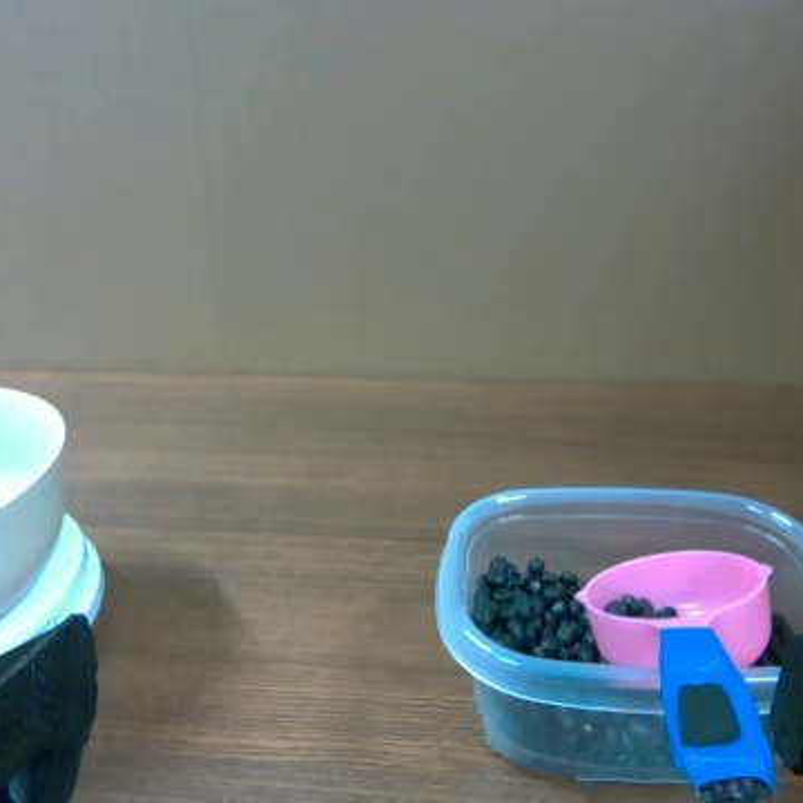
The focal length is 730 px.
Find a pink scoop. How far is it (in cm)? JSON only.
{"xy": [710, 583], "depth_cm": 32.1}
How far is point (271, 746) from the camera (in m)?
0.298
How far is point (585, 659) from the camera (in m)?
0.305
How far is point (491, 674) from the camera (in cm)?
24.7
